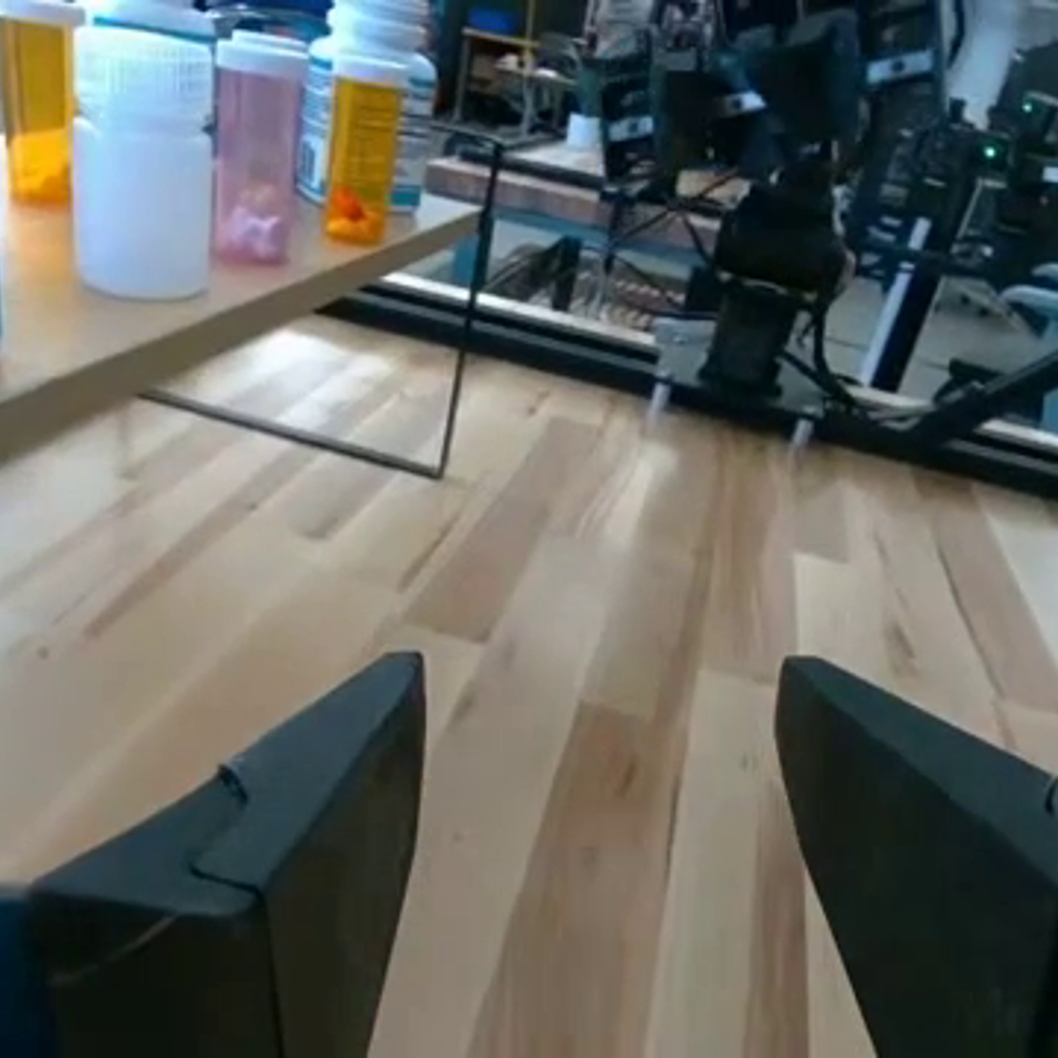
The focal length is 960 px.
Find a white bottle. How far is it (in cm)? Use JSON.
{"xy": [145, 72], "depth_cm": 22.5}
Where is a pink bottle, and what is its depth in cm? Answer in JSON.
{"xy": [263, 69], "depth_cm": 27.6}
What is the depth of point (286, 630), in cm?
38.1
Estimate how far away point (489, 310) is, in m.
0.797
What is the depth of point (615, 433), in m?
0.648
